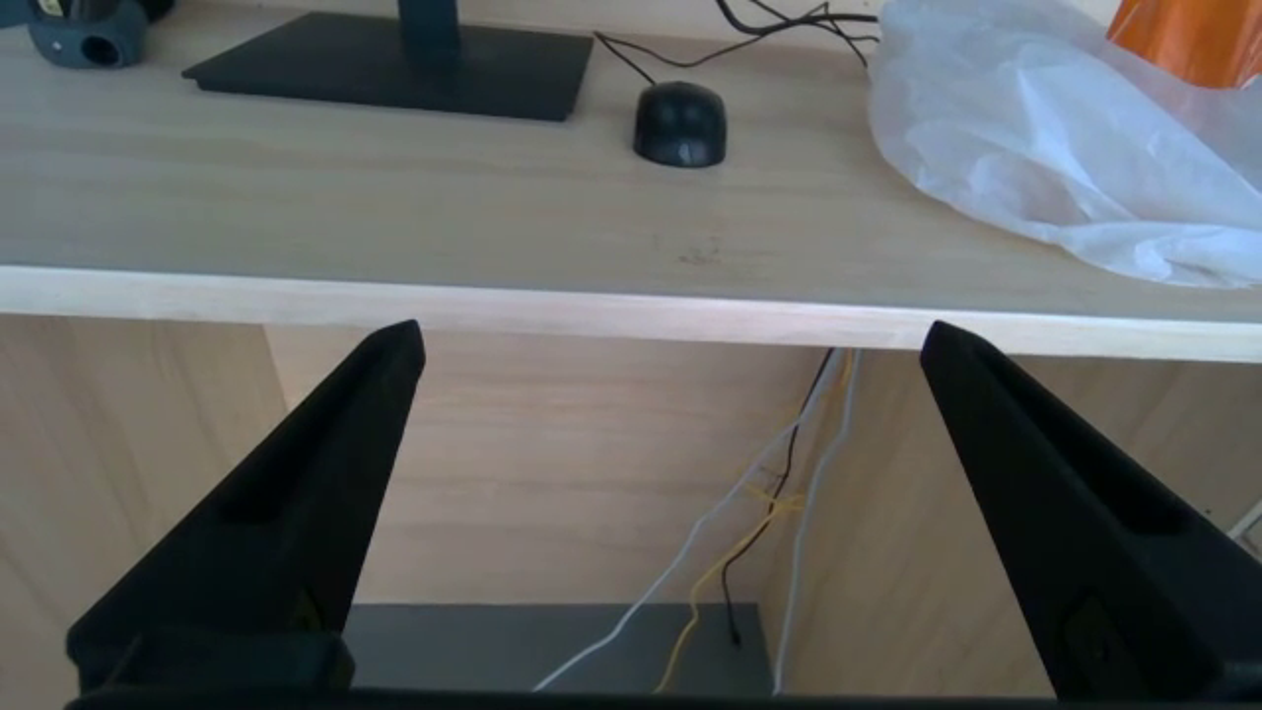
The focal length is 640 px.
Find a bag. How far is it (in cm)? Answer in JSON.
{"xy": [1097, 156], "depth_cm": 26.8}
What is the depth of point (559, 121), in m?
0.368
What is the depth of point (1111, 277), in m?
0.269
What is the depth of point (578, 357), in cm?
79.0
